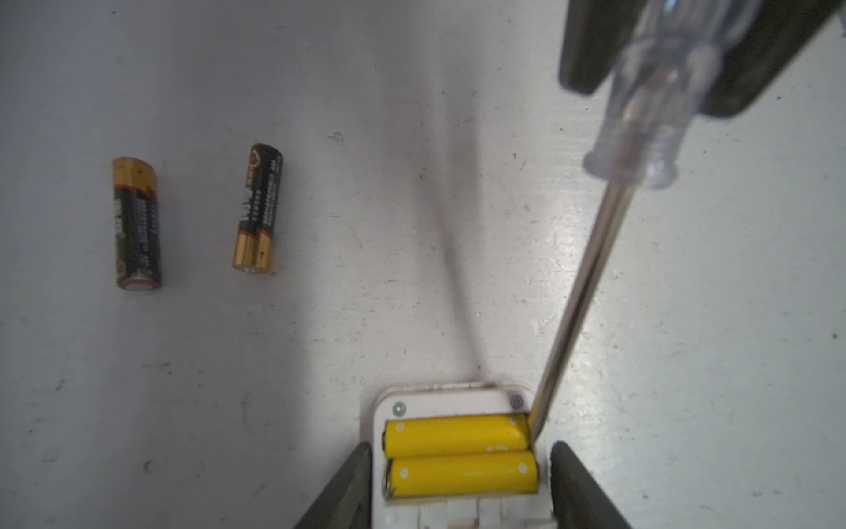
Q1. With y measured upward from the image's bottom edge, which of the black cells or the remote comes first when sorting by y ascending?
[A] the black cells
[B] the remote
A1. [B] the remote

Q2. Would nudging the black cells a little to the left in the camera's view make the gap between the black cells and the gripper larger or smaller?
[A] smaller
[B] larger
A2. [B] larger

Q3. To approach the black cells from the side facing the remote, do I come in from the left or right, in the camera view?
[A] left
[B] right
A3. [B] right

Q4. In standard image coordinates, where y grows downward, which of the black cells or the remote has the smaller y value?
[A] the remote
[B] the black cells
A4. [B] the black cells

